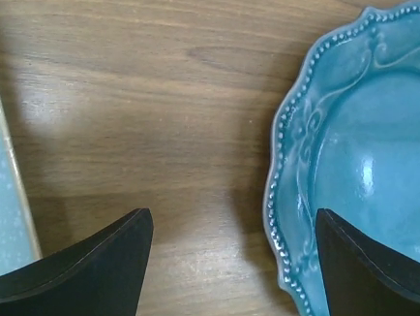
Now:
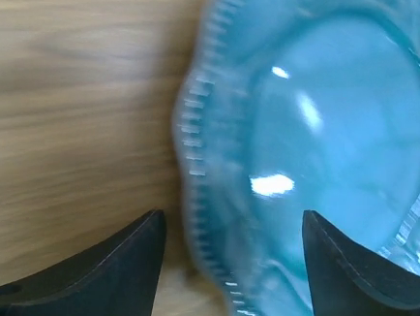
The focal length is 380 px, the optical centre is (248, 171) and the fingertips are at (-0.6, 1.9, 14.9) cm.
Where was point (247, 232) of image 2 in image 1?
[304, 219]
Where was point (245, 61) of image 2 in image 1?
[327, 92]
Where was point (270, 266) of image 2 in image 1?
[316, 253]
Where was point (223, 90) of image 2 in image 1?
[306, 108]
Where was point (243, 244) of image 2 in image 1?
[299, 227]
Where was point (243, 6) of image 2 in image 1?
[334, 51]
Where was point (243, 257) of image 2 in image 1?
[298, 237]
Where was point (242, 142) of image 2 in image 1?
[312, 151]
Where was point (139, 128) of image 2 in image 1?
[242, 123]
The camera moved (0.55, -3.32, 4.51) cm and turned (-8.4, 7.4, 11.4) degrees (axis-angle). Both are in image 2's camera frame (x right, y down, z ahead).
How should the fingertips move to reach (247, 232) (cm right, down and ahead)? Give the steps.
Same point in image 1: (304, 219)
Lens distortion: small
Corrected for the turn = (304, 219) rotated by (8.4, -7.4, -11.4) degrees = (257, 156)
Parallax in y = 156 − 232 = -76 px
Pixels from centre = 156 − 171 = -15 px
Depth = (focal length × move down − pixels from centre × move ahead) / parallax = (380 × (-3.32) − (-15) × 4.51) / (-76) = (-1261.6 − (-67.65)) / (-76) = -1193.95 / (-76) = 15.7 cm
Right of the camera = (x − centre x) × depth / focal length = (247 − 248) × 15.7 / 380 = 0.0 cm
Down from the camera = (y − centre y) × depth / focal length = (232 − 171) × 15.7 / 380 = 2.5 cm
From the fingertips = (right, down, depth) − fingertips = (0.0, 2.5, 15.7) − (-0.6, 1.9, 14.9) = (0.6, 0.6, 0.8) cm
Between the fingers? maybe
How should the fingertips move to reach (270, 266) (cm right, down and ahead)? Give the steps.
Same point in image 1: (316, 253)
Lens distortion: small
Corrected for the turn = (316, 253) rotated by (8.4, -7.4, -11.4) degrees = (275, 186)
Parallax in y = 186 − 266 = -80 px
Pixels from centre = 186 − 171 = 15 px
Depth = (focal length × move down − pixels from centre × move ahead) / parallax = (380 × (-3.32) − 15 × 4.51) / (-80) = (-1261.6 − 67.65) / (-80) = -1329.25 / (-80) = 16.6 cm
Right of the camera = (x − centre x) × depth / focal length = (270 − 248) × 16.6 / 380 = 1.0 cm
Down from the camera = (y − centre y) × depth / focal length = (266 − 171) × 16.6 / 380 = 4.2 cm
From the fingertips = (right, down, depth) − fingertips = (1.0, 4.2, 16.6) − (-0.6, 1.9, 14.9) = (1.6, 2.3, 1.7) cm
Between the fingers? no
